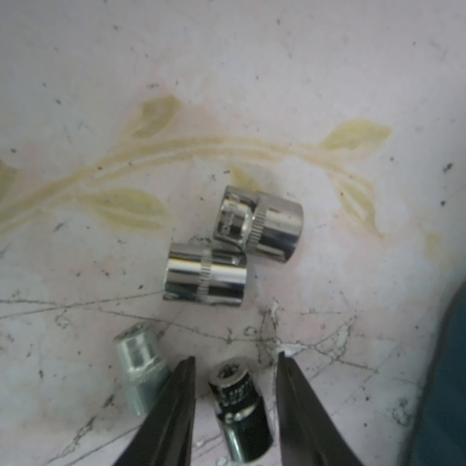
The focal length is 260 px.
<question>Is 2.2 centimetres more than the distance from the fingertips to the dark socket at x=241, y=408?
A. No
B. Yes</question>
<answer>B.</answer>
